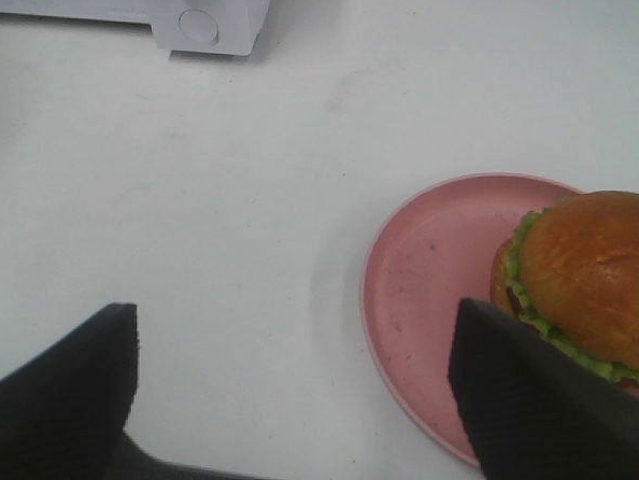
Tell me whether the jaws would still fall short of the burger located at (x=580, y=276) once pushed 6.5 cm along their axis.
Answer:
yes
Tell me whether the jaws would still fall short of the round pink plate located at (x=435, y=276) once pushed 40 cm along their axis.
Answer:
no
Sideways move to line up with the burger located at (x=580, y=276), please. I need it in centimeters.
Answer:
14.4 cm to the right
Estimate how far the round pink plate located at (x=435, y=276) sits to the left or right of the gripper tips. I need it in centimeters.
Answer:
10.3 cm to the right
